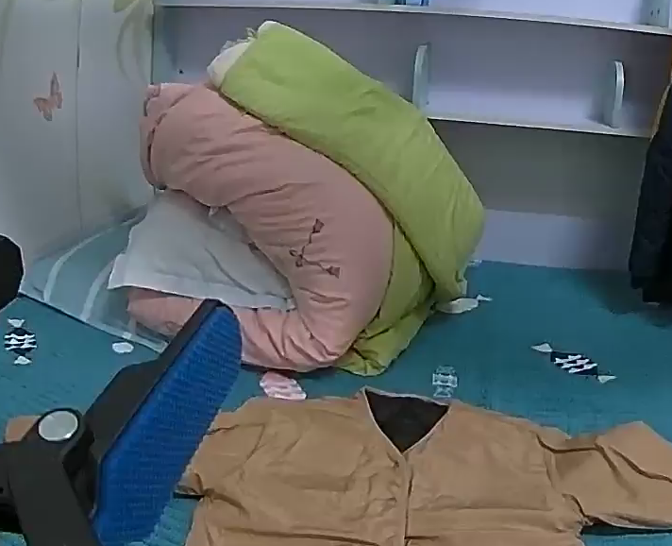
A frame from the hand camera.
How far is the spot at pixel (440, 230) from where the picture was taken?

about 1.069 metres

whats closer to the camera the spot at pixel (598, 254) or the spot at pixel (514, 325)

the spot at pixel (514, 325)

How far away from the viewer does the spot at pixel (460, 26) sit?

about 1.263 metres

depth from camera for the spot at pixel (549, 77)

about 1.247 metres

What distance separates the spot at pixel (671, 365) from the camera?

about 0.975 metres

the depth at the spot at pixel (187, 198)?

about 1.084 metres

